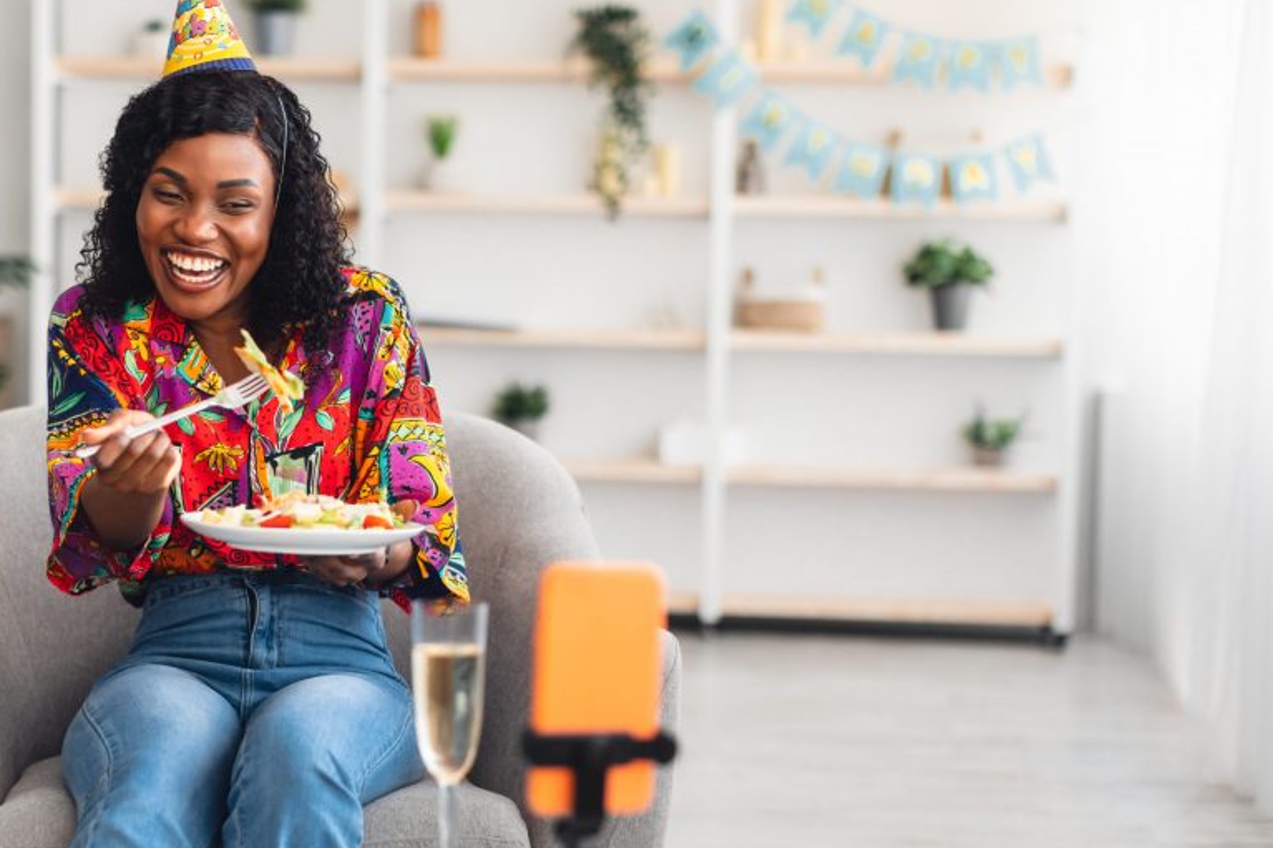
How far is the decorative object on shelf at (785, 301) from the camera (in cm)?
524.6
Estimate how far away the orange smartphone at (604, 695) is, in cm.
95.5
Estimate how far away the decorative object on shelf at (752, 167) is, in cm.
535.2
